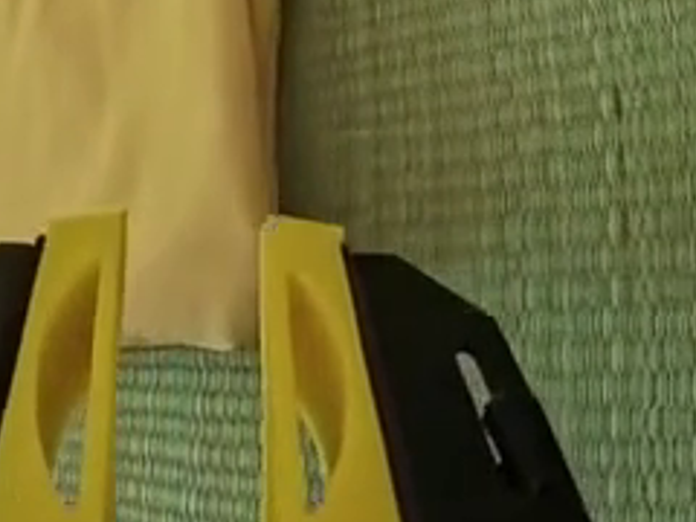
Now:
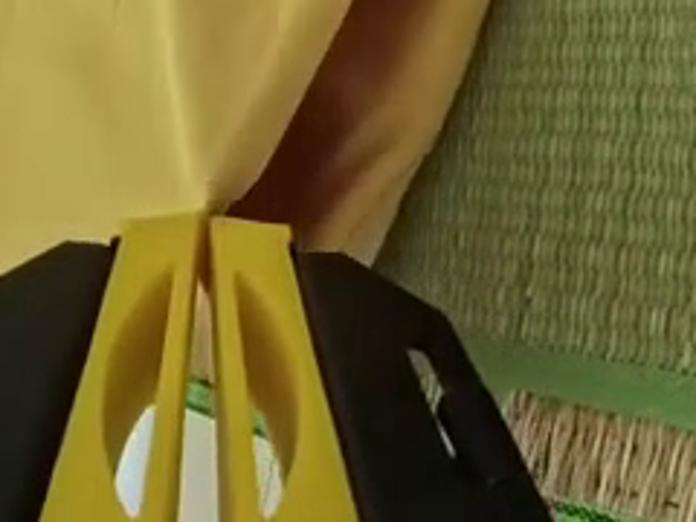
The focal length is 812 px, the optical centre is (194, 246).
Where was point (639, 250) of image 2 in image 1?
out of view
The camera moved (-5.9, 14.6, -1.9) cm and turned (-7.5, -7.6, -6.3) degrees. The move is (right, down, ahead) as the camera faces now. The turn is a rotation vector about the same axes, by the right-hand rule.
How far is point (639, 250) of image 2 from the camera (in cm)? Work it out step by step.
Same point in image 1: out of view, so can't triangulate
Depth ≈ 21.3 cm
